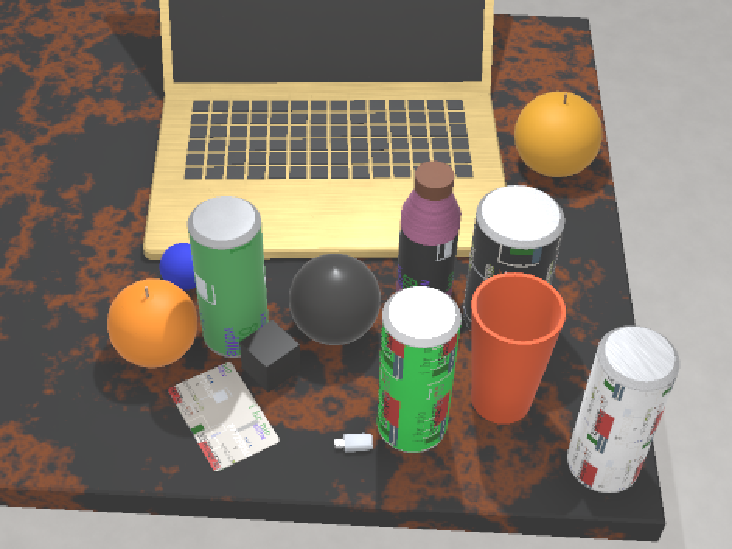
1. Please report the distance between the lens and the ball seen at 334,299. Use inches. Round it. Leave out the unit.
32
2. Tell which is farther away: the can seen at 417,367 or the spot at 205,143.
spot at 205,143
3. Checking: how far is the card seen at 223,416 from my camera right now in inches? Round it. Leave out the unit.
33
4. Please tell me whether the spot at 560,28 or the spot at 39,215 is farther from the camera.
spot at 560,28
